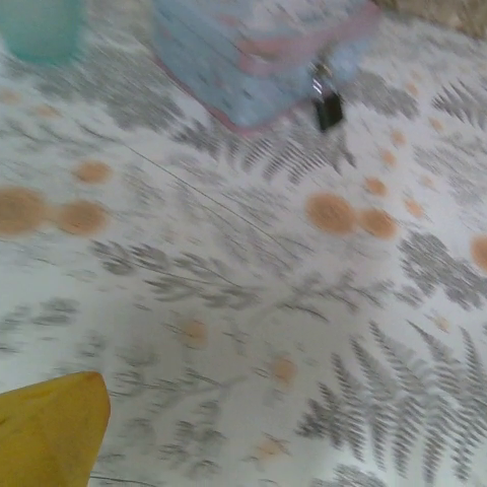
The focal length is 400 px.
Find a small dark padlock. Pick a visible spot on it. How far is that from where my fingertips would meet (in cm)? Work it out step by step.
Where the fingertips would meet: at (304, 388), depth ≈ 9.4 cm
Small dark padlock: at (328, 103), depth ≈ 35.1 cm
Ahead = object depth - fingertip depth = 35.1 - 9.4 = 25.7 cm
Right of the fingertips ≈ 2.6 cm
Down from the fingertips ≈ -15.9 cm
Total distance = √(ahead² + right² + down²) = √(25.7² + 2.6² + (-15.9)²) = 30.3 cm
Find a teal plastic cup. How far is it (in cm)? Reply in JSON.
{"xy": [40, 30], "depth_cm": 28.9}
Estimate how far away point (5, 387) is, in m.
0.195
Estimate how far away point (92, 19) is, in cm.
36.1
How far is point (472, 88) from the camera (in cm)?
48.6
